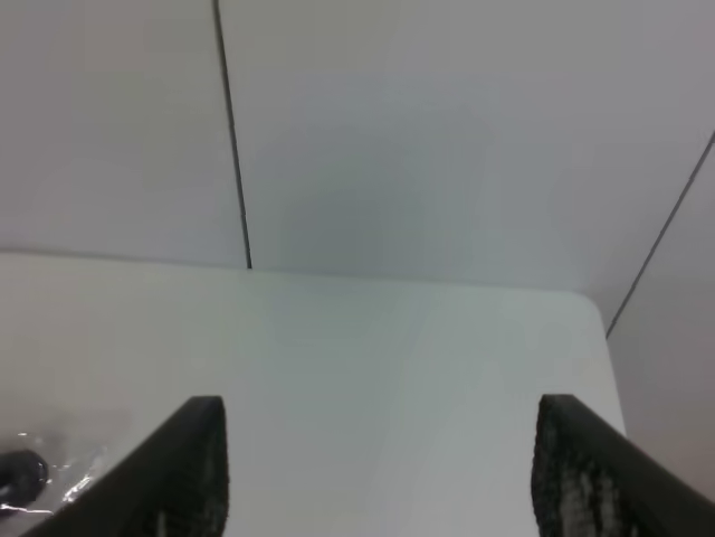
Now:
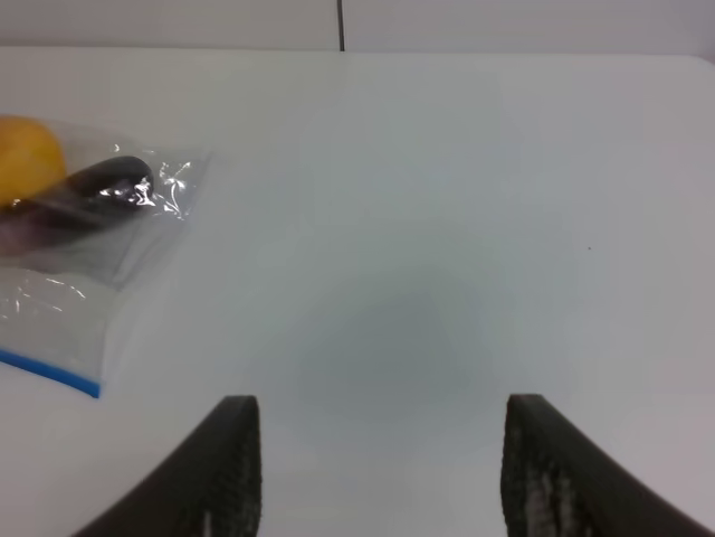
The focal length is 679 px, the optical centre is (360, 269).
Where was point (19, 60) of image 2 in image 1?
out of view
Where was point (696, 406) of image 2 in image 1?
out of view
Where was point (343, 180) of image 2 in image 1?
[237, 459]
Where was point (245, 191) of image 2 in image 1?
hidden
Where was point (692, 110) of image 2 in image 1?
[566, 370]
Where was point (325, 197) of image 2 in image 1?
hidden
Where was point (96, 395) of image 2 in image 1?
out of view
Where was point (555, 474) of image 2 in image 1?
on the gripper
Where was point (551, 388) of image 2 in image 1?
out of view
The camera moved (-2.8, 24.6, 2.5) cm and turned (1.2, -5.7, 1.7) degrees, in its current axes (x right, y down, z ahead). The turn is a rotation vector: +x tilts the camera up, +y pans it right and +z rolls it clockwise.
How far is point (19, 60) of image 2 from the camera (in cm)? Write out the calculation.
In image 1: out of view, so can't triangulate
Depth by eye ≈ 67.5 cm
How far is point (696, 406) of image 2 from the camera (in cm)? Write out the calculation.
In image 1: out of view, so can't triangulate
Depth by eye ≈ 41.7 cm
